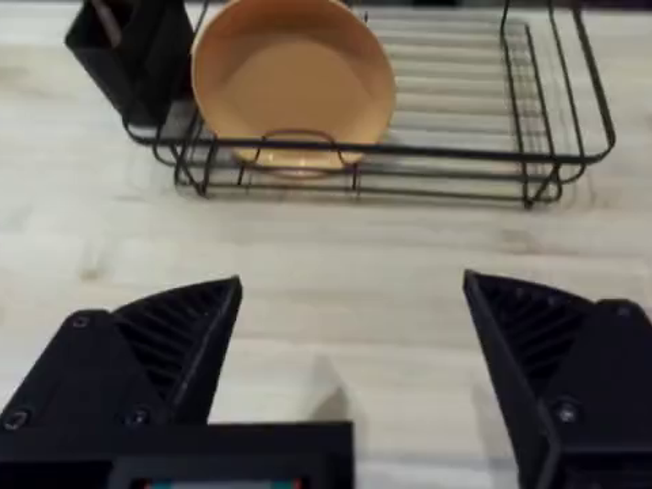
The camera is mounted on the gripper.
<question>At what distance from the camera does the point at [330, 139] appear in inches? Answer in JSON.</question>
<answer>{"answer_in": 19}</answer>
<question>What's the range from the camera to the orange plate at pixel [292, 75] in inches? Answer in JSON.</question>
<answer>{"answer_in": 18}</answer>
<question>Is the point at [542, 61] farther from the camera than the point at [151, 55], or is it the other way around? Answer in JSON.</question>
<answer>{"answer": "point at [542, 61]"}</answer>
